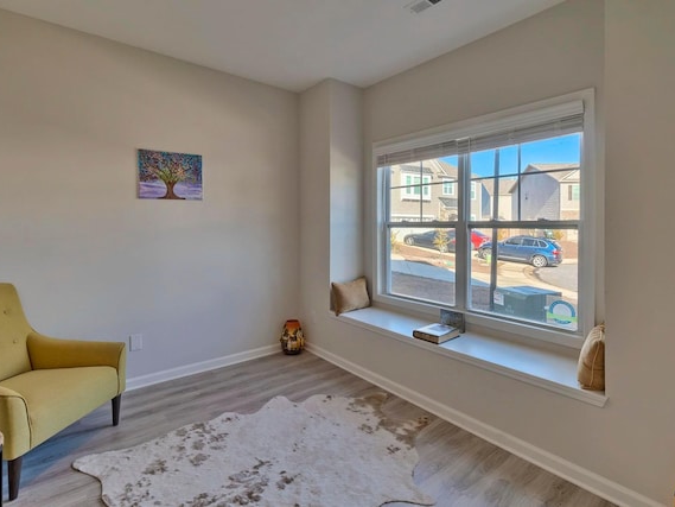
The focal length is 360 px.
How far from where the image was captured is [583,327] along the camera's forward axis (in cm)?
220

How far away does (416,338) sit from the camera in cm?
268

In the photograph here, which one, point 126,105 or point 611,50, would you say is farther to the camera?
point 126,105

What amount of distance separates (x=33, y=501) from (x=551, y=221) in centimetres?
327

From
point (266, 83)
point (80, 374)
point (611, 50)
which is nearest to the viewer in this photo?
point (611, 50)

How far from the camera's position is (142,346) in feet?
9.83

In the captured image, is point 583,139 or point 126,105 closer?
point 583,139

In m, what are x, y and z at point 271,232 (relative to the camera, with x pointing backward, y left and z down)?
(-3.69, 0.68, -0.22)

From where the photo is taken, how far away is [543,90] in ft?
7.61

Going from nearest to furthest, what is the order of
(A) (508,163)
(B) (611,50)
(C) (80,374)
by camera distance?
(B) (611,50)
(C) (80,374)
(A) (508,163)

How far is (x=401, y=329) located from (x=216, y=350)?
174cm

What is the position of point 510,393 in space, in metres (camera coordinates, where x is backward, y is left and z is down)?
(-2.12, -1.04, 0.83)

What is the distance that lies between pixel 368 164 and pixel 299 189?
2.57ft

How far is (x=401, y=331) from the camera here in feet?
9.40

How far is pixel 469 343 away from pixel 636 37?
1.92 m

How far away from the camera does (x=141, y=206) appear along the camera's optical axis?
294cm

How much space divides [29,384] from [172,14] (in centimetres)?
243

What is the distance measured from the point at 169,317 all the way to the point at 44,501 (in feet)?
4.96

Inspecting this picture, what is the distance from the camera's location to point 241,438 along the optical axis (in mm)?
2240

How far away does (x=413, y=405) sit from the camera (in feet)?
8.80

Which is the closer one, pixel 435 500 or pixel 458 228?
pixel 435 500

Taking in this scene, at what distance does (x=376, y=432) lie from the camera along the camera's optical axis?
90.3 inches

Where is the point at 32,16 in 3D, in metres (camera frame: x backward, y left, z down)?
(-2.46, 2.05, -1.60)
